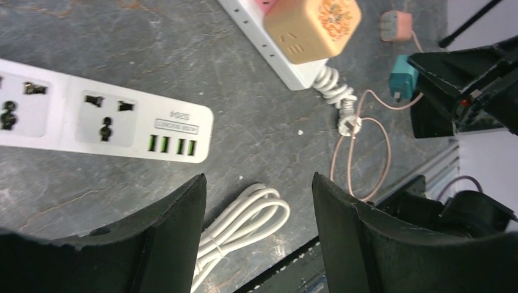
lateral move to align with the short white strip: Left: 11.2 centimetres
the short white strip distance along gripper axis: 4.5 centimetres
